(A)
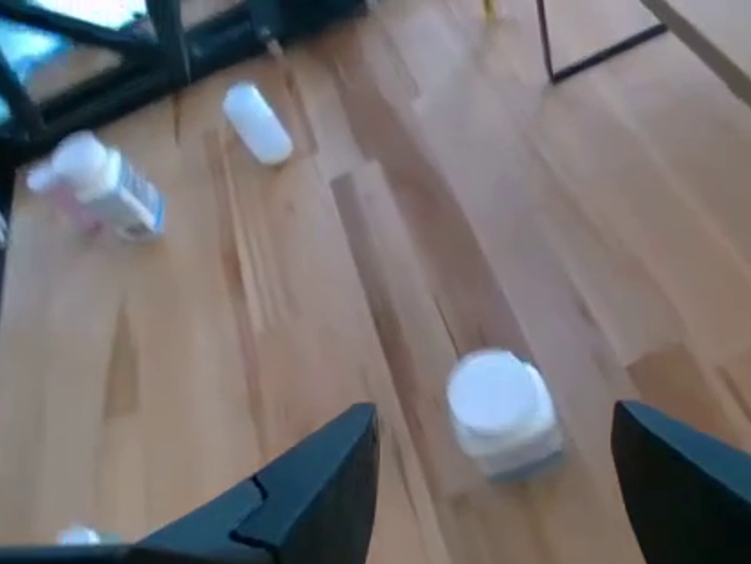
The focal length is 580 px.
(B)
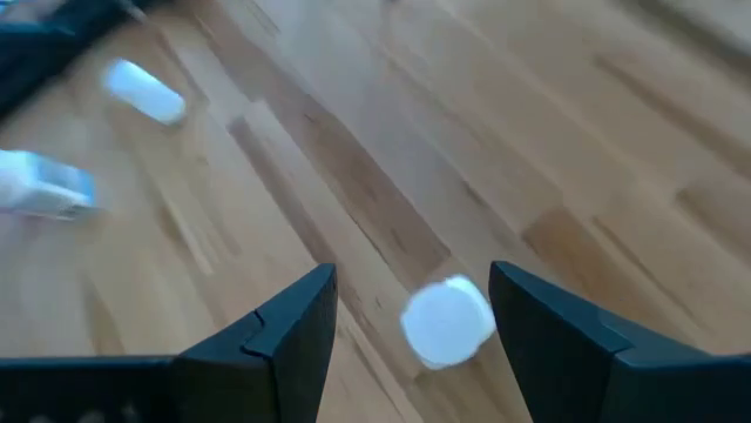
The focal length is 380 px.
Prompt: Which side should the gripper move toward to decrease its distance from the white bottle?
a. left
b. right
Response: a

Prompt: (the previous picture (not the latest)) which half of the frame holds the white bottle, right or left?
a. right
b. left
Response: a

